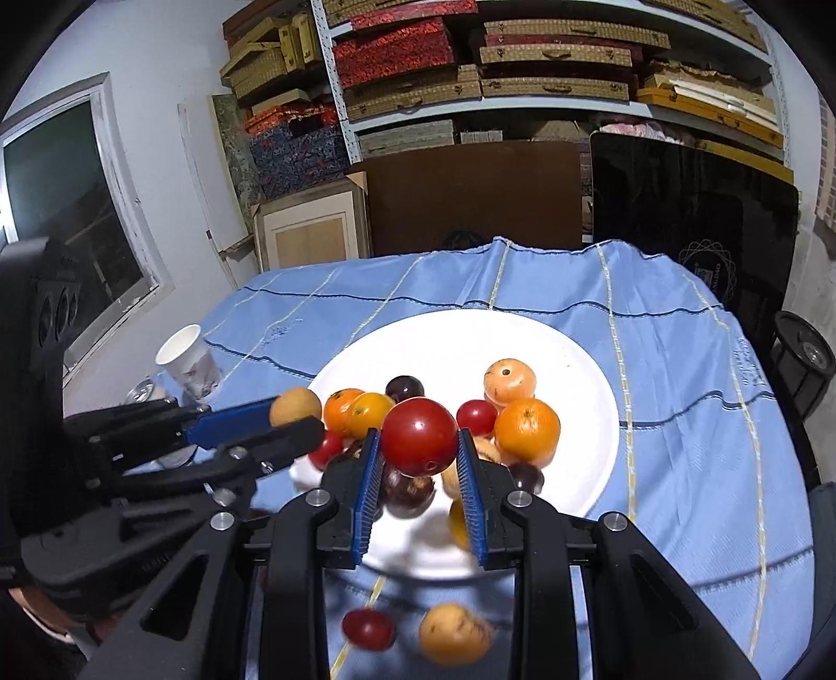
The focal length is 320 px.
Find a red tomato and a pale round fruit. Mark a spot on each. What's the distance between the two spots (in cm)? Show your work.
Red tomato: pixel (419, 433), depth ≈ 11.0 cm
Pale round fruit: pixel (297, 402), depth ≈ 14.8 cm
Difference in the image plane ≈ 6.0 cm
Depth difference = 14.8 − 11.0 = 3.8 cm
Straight-line distance = √(difference in the image plane² + depth difference²) = √(6.0² + 3.8²) = 7.1 cm
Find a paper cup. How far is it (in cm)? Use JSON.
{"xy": [187, 360], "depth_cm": 31.2}
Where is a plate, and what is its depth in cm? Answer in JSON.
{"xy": [448, 350], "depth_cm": 32.7}
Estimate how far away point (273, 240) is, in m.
1.381
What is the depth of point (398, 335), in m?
0.335
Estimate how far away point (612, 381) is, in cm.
26.6
